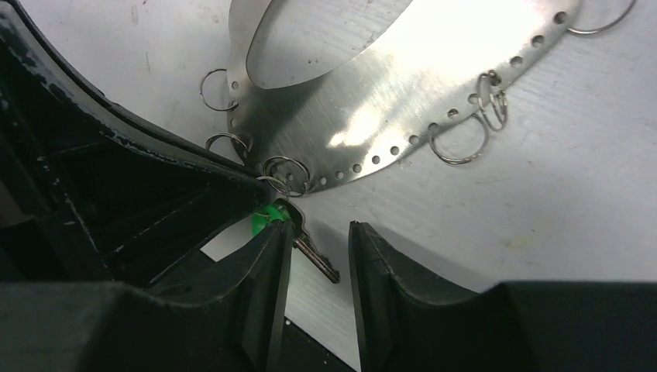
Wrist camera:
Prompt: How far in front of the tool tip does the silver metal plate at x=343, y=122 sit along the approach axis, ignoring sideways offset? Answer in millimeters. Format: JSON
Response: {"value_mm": 44}

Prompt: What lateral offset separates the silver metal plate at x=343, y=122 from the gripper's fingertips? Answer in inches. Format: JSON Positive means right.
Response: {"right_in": 0.4}

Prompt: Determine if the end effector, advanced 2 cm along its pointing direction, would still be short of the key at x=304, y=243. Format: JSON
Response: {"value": false}

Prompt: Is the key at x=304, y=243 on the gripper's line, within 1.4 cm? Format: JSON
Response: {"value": false}

